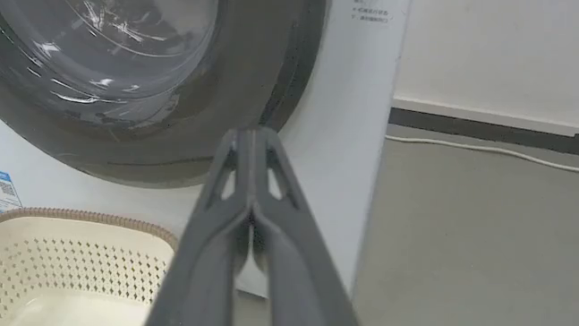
As far as I can tell, the surface at (544, 178) is 92 centimetres from the camera.
The surface at (463, 235) lies at roughly 80 centimetres from the camera.
The scene depth at the surface at (517, 304) is 70 centimetres.
The depth of the surface at (518, 170) is 94 centimetres.
The surface at (200, 72) appears at a camera distance of 41 centimetres.
The distance between the lens and the surface at (309, 28) is 33 centimetres.
